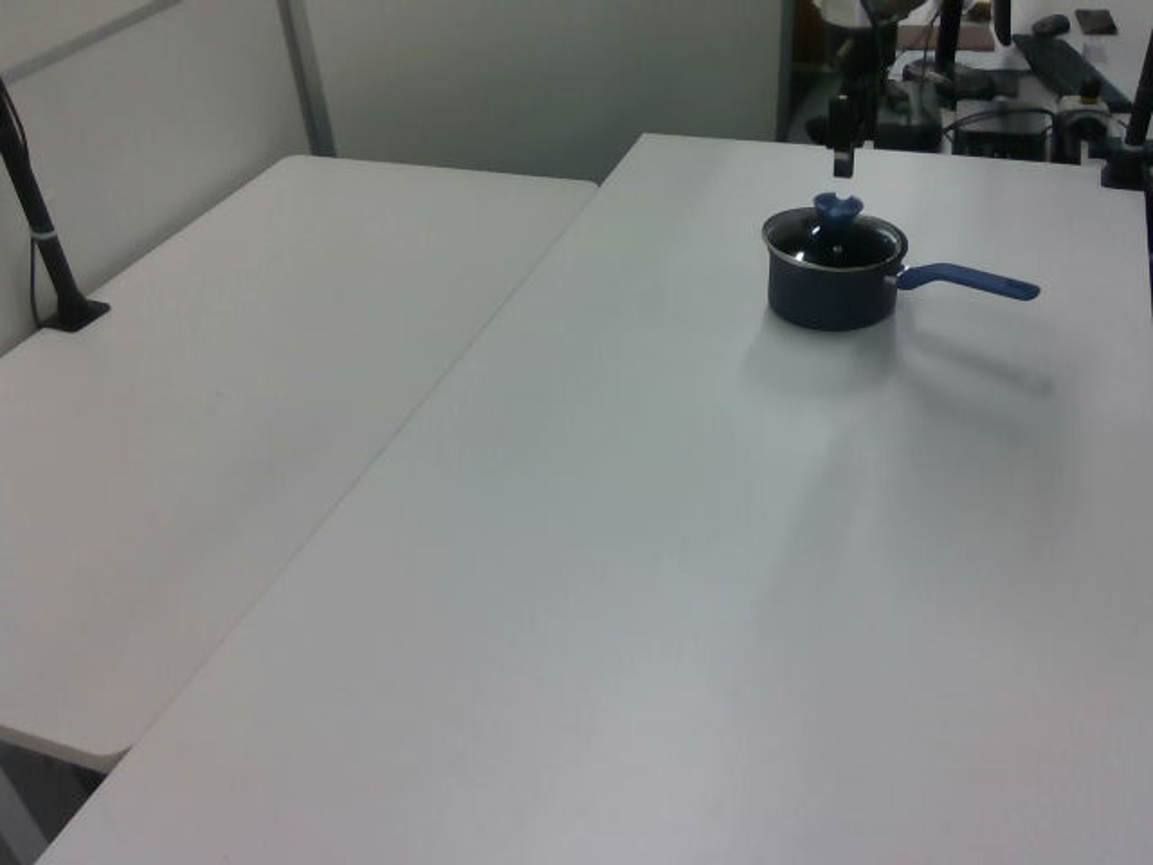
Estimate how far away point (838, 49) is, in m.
1.174
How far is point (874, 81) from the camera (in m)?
1.226
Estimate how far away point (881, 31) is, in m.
1.164
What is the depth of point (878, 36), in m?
1.155
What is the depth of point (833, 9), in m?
1.145
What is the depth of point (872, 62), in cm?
117.1
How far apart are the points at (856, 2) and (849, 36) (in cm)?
4.4
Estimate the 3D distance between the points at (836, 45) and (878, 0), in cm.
15.9
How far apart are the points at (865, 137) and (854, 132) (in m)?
0.104
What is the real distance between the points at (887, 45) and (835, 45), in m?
0.054
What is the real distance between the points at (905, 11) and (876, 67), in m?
0.157
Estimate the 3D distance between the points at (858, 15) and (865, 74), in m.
0.069
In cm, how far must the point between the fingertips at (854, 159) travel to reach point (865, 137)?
4.4
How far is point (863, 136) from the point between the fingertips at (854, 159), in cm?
4.4
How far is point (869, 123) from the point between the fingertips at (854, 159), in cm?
5.0
